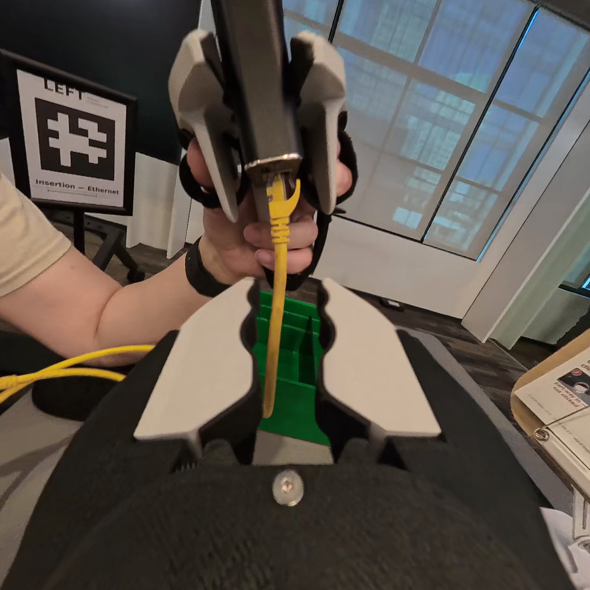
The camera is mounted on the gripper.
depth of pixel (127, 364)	35 cm
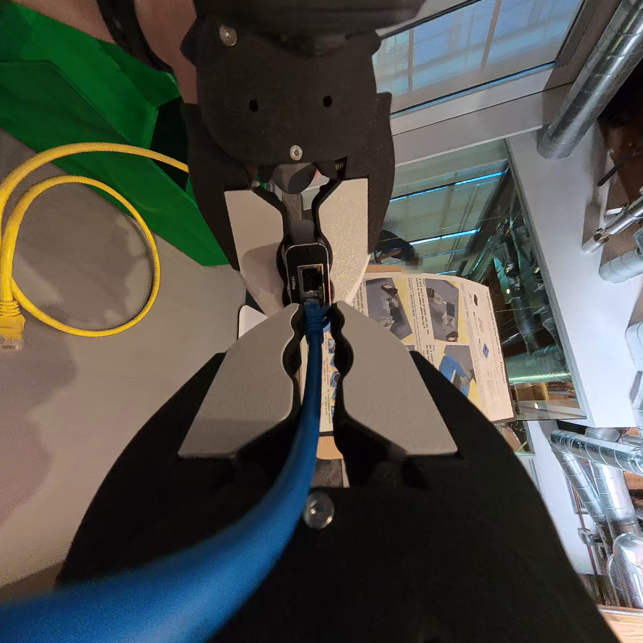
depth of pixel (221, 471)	6 cm
